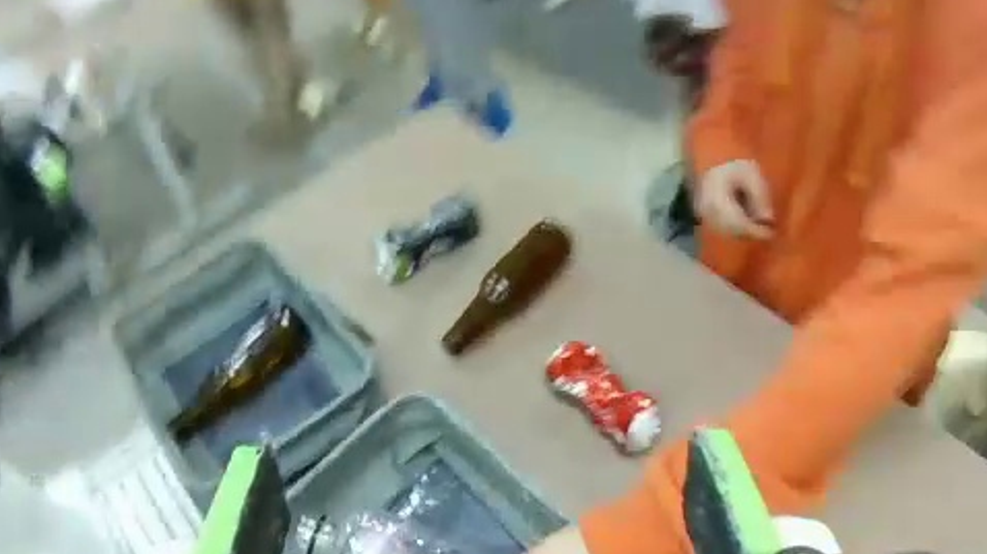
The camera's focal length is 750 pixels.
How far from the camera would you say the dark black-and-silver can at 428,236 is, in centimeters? Roughly 88.7 cm.
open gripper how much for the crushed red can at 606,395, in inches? I'd put it at 1.9 in.
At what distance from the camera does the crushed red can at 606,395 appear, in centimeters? It's 69.5 cm away.
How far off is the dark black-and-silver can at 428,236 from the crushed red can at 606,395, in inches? It's about 12.0 in.
